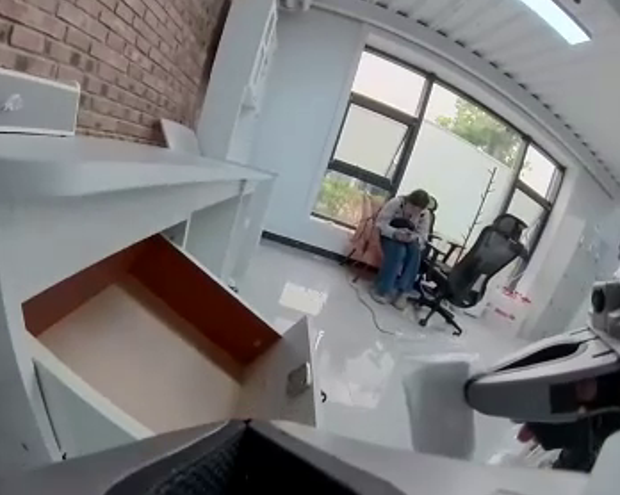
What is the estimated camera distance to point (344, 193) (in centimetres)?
350.3

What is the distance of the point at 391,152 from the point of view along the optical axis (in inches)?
136.98

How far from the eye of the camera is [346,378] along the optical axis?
4.321 feet

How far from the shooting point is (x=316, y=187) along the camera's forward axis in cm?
321.1

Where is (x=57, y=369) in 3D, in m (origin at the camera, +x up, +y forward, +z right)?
(-0.079, 0.122, -0.171)

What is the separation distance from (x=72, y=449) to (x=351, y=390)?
129.2cm

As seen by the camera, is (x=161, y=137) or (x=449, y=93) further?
(x=449, y=93)

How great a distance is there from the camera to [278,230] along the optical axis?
3.24 metres

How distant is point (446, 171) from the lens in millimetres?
3629

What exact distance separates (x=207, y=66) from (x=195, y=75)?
22.6 centimetres

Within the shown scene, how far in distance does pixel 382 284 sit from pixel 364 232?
2.230 feet

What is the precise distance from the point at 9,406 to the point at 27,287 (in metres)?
0.12

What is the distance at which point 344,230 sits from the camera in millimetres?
3385

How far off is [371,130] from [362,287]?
195.6 centimetres

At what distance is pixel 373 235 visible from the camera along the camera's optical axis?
2.80 metres

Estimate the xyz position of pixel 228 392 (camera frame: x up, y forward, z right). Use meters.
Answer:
(-0.229, 0.373, -0.122)

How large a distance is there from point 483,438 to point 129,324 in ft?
6.23

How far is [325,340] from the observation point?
1.56 meters

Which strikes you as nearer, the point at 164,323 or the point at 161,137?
the point at 164,323

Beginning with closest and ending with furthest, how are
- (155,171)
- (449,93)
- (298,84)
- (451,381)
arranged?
(155,171) < (451,381) < (298,84) < (449,93)

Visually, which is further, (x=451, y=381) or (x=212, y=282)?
(x=212, y=282)

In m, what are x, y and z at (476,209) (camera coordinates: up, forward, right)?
(0.601, 3.840, 2.410)

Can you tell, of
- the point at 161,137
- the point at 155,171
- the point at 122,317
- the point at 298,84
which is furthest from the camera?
the point at 298,84
